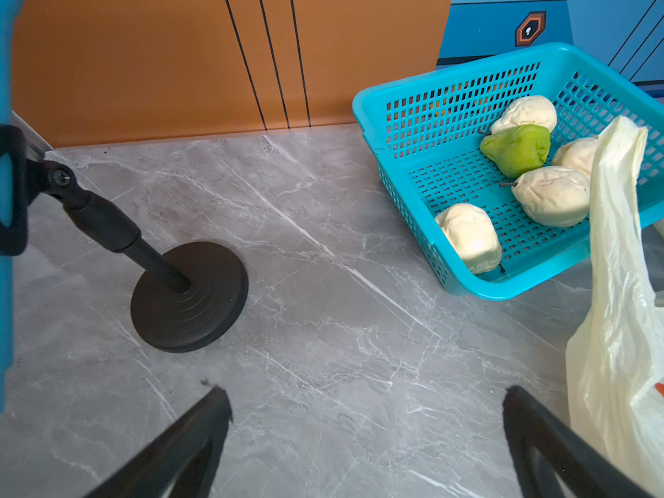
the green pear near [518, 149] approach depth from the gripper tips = 12.7 inches
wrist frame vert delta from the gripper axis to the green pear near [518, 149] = Up by 1.0 inches
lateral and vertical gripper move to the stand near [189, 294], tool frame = Left by 7.4 inches; down by 3.4 inches
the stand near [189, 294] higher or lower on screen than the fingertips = Higher
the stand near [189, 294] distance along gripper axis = 6.9 inches
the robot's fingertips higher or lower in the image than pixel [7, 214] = Lower
